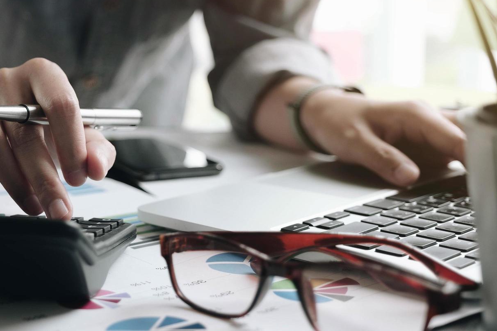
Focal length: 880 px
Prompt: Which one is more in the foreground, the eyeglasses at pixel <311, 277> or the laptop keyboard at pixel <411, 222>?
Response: eyeglasses

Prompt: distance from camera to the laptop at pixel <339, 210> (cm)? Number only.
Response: 61.1

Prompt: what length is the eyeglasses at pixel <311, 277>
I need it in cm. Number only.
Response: 16.8

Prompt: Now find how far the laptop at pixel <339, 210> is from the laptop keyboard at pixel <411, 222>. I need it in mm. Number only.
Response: 57

